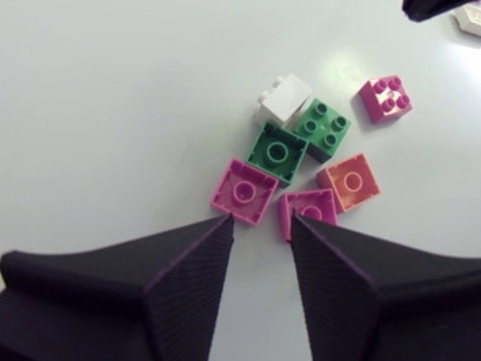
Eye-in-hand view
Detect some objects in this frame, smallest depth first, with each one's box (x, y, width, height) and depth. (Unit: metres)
- pink toy brick: [210, 159, 68, 66], 0.187 m
- pink toy brick: [278, 189, 58, 54], 0.190 m
- white toy brick: [253, 75, 59, 53], 0.193 m
- pink toy brick: [317, 153, 62, 60], 0.199 m
- green toy brick: [247, 122, 62, 65], 0.200 m
- green toy brick: [294, 99, 57, 64], 0.205 m
- pink toy brick: [359, 76, 53, 49], 0.220 m

